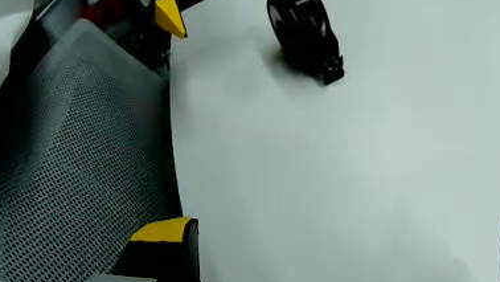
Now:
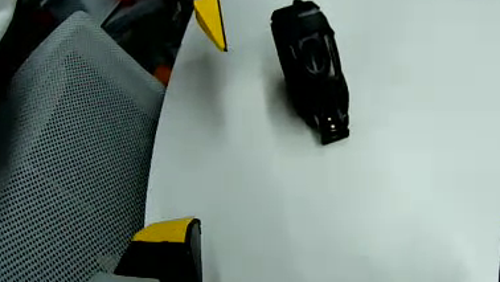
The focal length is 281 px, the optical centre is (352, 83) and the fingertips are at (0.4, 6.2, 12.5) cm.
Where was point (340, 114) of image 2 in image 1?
[334, 59]
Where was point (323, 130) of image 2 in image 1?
[324, 72]
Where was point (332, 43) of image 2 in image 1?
[321, 5]
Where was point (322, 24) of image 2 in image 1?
out of view
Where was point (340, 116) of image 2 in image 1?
[335, 61]
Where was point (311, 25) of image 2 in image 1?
out of view
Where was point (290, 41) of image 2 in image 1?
[289, 5]
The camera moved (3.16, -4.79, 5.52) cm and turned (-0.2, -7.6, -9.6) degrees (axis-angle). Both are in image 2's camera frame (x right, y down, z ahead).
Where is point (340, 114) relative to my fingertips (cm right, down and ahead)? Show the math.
Same point in image 1: (334, 59)
Lens distortion: small
With the camera's turn undone = (334, 59) rotated by (0.2, 7.6, 9.6) degrees = (376, 58)
Shift in y = 58 - 114 = -56 px
Pixels from centre = 58 - 83 = -25 px
Depth = (focal length × move down - pixels from centre × move ahead) / shift = (281 × (-4.79) - (-25) × 5.52) / (-56) = (-1345.99 - (-138)) / (-56) = -1207.99 / (-56) = 21.6 cm
Right of the camera = (x - centre x) × depth / focal length = (340 - 352) × 21.6 / 281 = -0.9 cm
Down from the camera = (y - centre y) × depth / focal length = (114 - 83) × 21.6 / 281 = 2.4 cm
Offset = (right, down, depth) - fingertips = (-0.9, 2.4, 21.6) - (0.4, 6.2, 12.5) = (-1.3, -3.8, 9.1) cm
Between the fingers? no
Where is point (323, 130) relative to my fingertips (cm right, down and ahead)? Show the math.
Same point in image 1: (324, 72)
Lens distortion: small
With the camera's turn undone = (324, 72) rotated by (0.2, 7.6, 9.6) degrees = (363, 70)
Shift in y = 70 - 130 = -60 px
Pixels from centre = 70 - 83 = -13 px
Depth = (focal length × move down - pixels from centre × move ahead) / shift = (281 × (-4.79) - (-13) × 5.52) / (-60) = (-1345.99 - (-71.76)) / (-60) = -1274.23 / (-60) = 21.2 cm
Right of the camera = (x - centre x) × depth / focal length = (323 - 352) × 21.2 / 281 = -2.2 cm
Down from the camera = (y - centre y) × depth / focal length = (130 - 83) × 21.2 / 281 = 3.5 cm
Offset = (right, down, depth) - fingertips = (-2.2, 3.5, 21.2) - (0.4, 6.2, 12.5) = (-2.6, -2.7, 8.7) cm
Between the fingers? no
